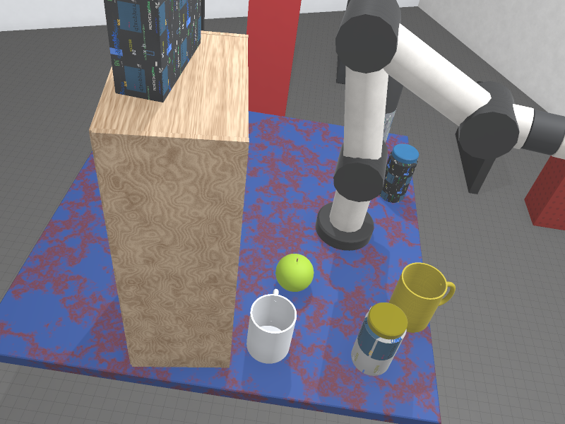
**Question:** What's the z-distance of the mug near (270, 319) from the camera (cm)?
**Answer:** 99.4

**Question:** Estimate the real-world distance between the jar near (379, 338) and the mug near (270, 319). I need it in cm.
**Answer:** 21.9

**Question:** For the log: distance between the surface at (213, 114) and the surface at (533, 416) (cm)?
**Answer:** 173.4

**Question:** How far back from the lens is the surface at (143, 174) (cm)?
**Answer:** 61.0

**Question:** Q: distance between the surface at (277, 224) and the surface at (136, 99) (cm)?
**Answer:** 63.5

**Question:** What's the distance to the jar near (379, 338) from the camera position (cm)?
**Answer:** 87.8

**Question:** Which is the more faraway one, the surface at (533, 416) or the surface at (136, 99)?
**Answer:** surface at (533, 416)

